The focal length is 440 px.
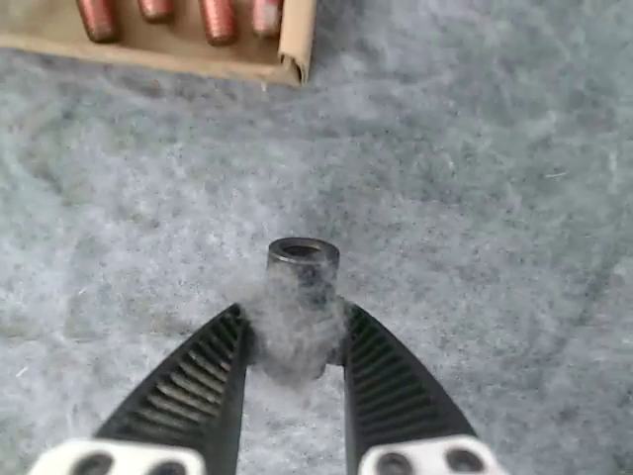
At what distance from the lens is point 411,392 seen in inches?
3.69

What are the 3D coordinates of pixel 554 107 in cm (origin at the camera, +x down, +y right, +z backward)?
(-4.0, 6.9, -13.6)

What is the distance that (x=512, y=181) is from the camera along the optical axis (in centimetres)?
14.1

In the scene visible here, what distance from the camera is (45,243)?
150 millimetres

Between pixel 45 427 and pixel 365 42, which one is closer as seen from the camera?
pixel 365 42

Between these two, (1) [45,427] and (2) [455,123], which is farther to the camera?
(1) [45,427]

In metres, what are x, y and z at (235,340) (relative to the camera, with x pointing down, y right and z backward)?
(0.026, -0.023, -0.111)

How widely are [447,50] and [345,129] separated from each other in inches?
1.50

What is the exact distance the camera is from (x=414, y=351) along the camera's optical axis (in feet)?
0.497

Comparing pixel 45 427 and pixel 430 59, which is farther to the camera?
pixel 45 427

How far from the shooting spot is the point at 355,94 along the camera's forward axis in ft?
0.454

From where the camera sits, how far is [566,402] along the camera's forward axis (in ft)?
0.496

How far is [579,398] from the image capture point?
15.1 cm

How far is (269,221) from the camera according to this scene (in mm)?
146

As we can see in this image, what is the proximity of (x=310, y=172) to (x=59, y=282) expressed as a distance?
0.305 feet

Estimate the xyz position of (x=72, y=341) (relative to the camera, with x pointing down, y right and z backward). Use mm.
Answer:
(36, -88, -155)

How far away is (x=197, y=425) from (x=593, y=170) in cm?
13.3

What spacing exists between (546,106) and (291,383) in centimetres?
11.1

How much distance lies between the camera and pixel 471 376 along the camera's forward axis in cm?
15.2

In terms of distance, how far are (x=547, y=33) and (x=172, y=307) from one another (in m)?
0.147

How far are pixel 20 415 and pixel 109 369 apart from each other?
0.129 feet
